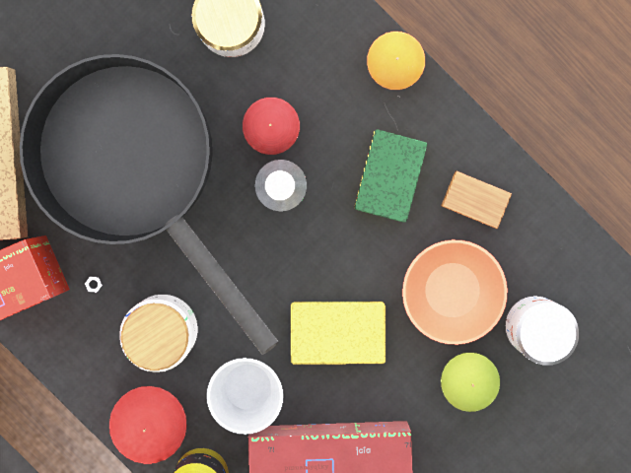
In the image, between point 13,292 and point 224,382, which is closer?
point 13,292

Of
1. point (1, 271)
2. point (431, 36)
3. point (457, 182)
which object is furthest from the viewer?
point (431, 36)

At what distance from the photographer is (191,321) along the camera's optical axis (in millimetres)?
2053

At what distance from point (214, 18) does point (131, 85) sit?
6.22 inches

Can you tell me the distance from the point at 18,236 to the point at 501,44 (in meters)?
1.196

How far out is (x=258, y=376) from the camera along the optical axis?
6.956 feet

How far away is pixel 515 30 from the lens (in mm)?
3040

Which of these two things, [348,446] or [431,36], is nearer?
[348,446]

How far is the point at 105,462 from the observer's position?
306.0 cm

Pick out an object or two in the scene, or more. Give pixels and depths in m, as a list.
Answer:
- bottle [280, 185]: 1.947 m
- jar [158, 333]: 2.008 m

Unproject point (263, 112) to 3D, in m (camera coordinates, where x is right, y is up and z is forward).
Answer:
(-0.056, 0.134, 2.061)

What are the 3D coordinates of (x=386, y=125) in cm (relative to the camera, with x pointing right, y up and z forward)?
(7.9, 12.3, 211.6)

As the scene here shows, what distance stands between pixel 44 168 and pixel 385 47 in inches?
15.81

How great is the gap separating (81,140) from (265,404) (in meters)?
0.357

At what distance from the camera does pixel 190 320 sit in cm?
204.6

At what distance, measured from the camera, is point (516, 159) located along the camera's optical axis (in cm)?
211.7

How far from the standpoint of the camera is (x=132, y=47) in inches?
83.22

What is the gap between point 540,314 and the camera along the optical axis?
200.0 centimetres
